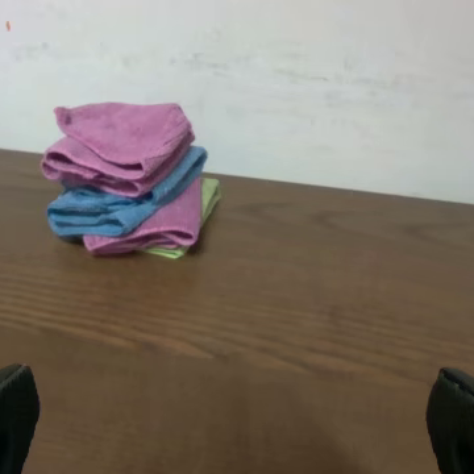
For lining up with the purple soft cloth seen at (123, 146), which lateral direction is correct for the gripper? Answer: left
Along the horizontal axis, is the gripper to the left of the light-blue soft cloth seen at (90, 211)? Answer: no
